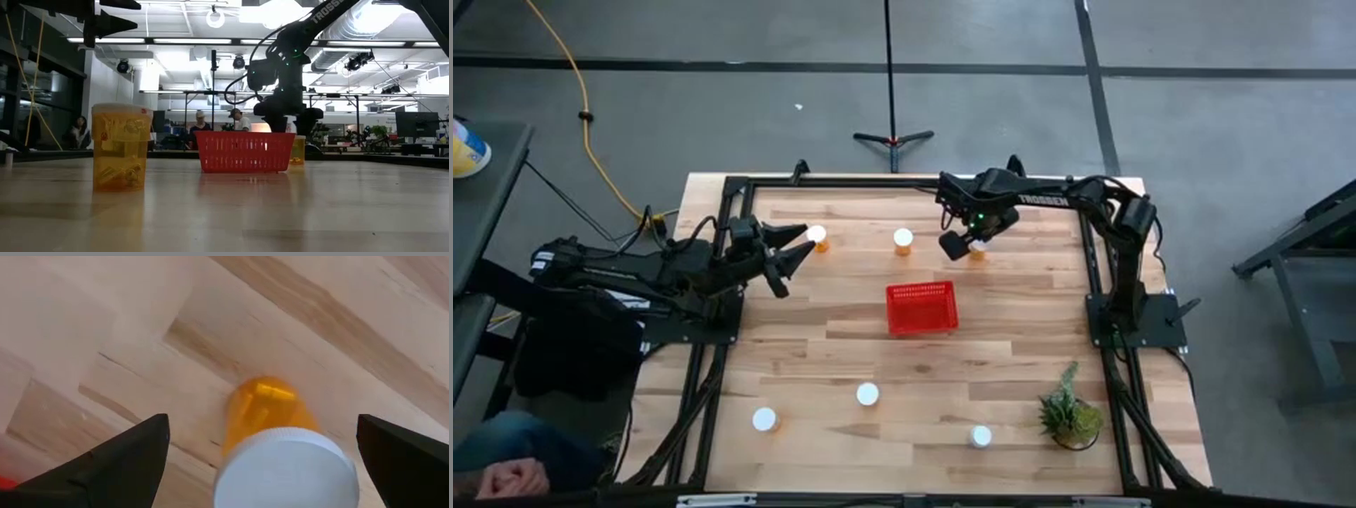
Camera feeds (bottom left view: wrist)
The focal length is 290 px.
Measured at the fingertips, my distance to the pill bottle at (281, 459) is three centimetres.
